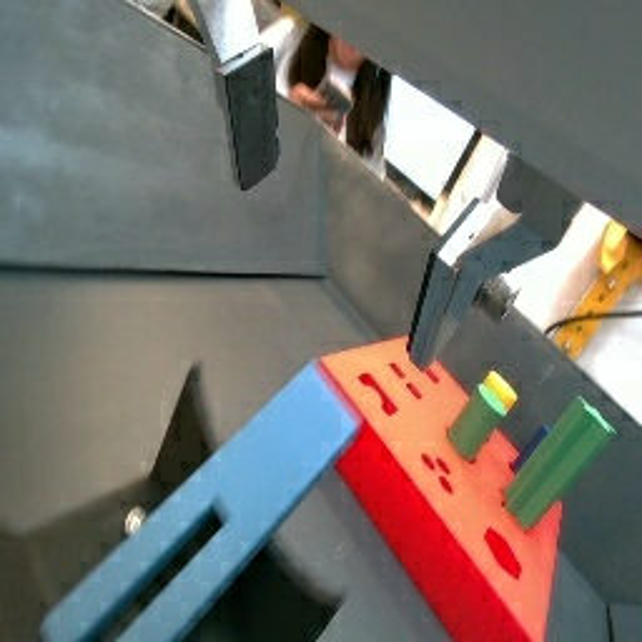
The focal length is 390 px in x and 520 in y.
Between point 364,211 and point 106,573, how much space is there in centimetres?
54.2

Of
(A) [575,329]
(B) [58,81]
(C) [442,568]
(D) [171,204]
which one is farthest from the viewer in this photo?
(A) [575,329]

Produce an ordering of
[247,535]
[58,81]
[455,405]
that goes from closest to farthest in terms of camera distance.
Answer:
[247,535] < [58,81] < [455,405]

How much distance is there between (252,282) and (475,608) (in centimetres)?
35.1

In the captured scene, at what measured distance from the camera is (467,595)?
292 mm

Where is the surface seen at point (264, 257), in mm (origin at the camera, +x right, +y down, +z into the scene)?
(-66, -65, 527)

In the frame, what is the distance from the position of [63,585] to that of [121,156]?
289mm

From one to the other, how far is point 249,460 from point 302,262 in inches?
16.58

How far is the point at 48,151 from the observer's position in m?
0.318

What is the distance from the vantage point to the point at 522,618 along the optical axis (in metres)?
0.276

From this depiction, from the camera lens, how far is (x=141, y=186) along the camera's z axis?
0.384 m

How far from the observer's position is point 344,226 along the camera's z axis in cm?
64.8

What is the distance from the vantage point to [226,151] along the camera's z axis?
0.487 meters

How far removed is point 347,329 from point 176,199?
0.270m

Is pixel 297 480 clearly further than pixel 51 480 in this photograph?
No

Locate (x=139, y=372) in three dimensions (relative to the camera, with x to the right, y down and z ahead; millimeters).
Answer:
(-134, 30, 300)

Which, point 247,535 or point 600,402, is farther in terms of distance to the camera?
point 600,402

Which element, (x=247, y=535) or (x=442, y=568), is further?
(x=442, y=568)

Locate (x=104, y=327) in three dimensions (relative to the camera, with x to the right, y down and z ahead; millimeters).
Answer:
(-167, 4, 311)

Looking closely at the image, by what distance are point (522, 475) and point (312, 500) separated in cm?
20.6

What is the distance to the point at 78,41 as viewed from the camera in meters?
0.346

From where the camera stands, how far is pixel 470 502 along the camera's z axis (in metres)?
0.338

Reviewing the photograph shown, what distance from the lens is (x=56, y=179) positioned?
0.320m
